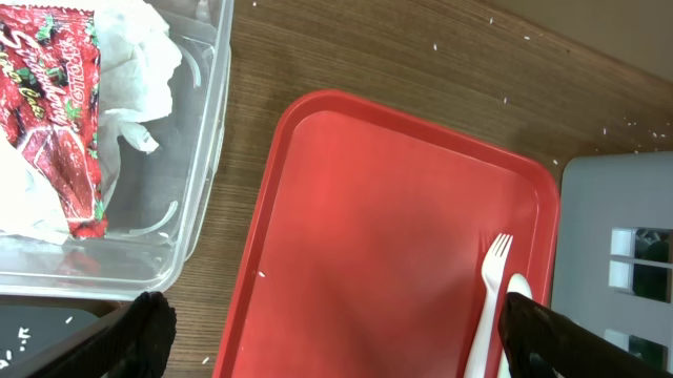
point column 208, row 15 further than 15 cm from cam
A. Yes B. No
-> A
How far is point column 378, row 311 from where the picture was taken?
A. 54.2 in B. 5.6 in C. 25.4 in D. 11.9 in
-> D
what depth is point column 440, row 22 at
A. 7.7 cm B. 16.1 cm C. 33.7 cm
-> C
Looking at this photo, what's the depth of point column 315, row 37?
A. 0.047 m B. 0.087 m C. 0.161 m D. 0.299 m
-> D
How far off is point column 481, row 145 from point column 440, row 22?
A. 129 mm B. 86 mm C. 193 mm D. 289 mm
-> A
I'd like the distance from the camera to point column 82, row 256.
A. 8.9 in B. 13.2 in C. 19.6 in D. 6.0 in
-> A
